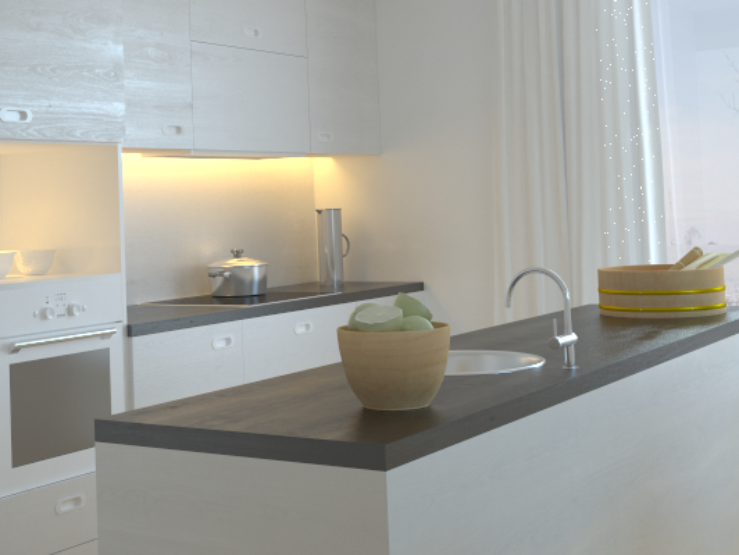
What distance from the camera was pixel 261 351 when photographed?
4.67m

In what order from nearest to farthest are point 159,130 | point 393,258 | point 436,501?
point 436,501, point 159,130, point 393,258

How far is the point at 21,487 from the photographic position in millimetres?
3673

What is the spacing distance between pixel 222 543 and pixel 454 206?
3.71 meters

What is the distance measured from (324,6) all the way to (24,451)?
258cm

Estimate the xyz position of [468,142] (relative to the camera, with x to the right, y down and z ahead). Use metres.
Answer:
(0.45, -0.61, 5.58)

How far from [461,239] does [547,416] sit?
10.6ft

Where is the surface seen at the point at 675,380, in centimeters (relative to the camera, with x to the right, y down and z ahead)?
(75, 25, 310)

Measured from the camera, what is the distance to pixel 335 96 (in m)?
5.48

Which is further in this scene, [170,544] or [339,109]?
[339,109]

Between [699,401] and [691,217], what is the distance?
6.79ft

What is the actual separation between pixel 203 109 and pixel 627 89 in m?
1.78

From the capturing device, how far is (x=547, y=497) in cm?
242

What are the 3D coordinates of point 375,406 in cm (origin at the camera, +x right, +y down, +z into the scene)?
(1, 23, 221)

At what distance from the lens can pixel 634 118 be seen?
16.9 feet

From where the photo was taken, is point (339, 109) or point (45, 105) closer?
point (45, 105)

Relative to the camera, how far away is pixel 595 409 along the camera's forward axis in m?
2.64

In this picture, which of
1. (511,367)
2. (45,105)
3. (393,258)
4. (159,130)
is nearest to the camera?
(511,367)

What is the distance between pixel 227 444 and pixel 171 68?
272 cm

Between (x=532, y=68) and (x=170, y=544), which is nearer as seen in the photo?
(x=170, y=544)

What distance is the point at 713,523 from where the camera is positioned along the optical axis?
3331 millimetres

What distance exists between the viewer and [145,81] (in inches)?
173

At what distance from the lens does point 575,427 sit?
100 inches
